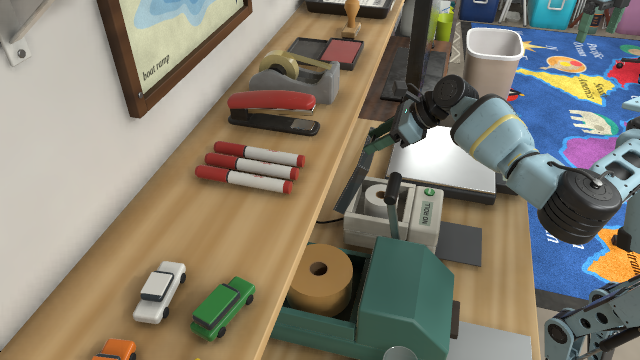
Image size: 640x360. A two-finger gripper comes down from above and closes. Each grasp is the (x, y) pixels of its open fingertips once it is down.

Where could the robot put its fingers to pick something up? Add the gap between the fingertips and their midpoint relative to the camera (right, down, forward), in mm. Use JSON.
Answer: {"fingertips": [[189, 340], [256, 284]], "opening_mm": 89, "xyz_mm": [-96, 133, 493]}

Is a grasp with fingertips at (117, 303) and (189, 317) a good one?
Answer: Yes

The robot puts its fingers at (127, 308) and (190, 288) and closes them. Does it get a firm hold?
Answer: Yes

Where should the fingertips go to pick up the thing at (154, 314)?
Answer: [[125, 294], [198, 295]]

